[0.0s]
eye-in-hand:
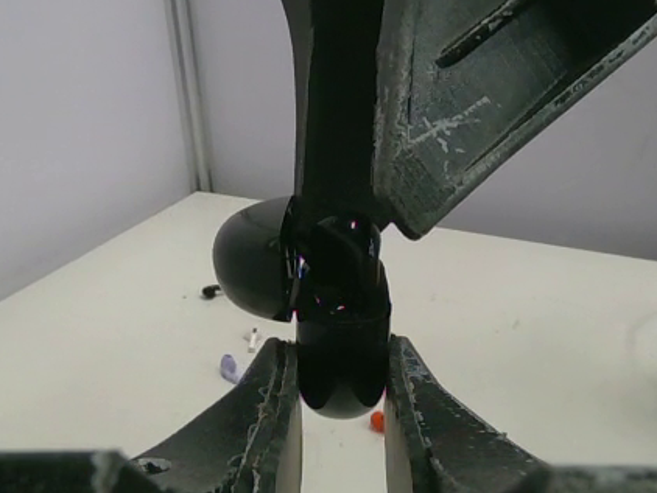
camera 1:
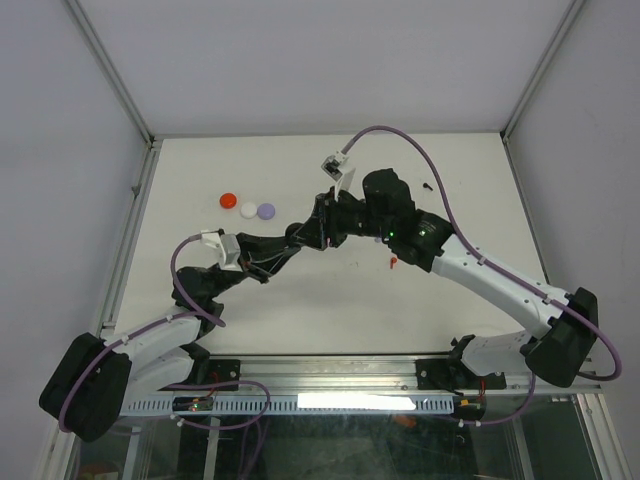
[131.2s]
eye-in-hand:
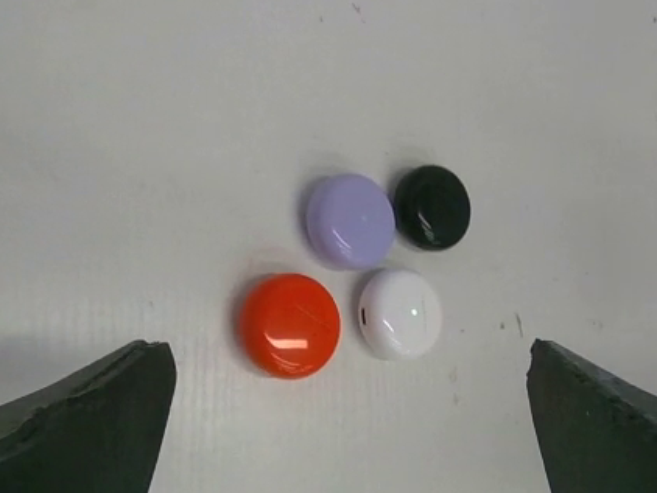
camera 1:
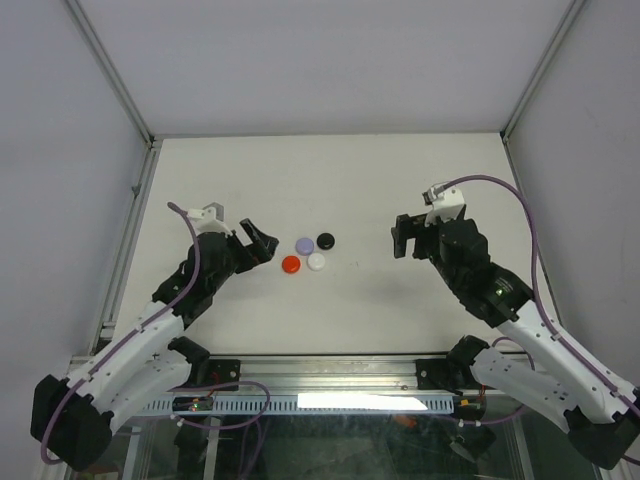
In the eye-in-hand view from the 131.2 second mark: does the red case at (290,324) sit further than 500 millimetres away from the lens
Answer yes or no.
No.
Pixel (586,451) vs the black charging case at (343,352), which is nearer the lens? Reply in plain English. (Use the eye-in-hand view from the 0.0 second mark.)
The black charging case at (343,352) is in front.
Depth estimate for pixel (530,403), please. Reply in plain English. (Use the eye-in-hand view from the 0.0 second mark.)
Looks like 495 millimetres.
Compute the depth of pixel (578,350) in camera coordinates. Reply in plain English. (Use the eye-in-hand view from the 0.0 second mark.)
The depth is 557 millimetres.
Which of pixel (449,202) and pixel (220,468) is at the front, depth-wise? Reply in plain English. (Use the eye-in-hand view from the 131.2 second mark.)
Pixel (220,468) is nearer.
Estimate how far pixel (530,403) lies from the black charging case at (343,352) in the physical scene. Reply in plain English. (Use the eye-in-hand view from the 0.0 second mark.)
I'd say 416 millimetres.
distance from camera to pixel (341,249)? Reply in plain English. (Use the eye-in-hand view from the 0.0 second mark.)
Looks like 129 millimetres.
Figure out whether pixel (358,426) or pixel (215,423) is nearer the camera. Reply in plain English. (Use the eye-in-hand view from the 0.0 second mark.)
Pixel (215,423) is closer.
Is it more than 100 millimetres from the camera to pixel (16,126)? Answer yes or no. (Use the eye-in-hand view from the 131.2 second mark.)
Yes.
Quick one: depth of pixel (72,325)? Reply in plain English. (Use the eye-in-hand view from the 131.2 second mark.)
It's 242 millimetres away.
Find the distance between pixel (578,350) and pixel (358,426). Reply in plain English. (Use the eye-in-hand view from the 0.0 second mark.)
Estimated: 228 millimetres.
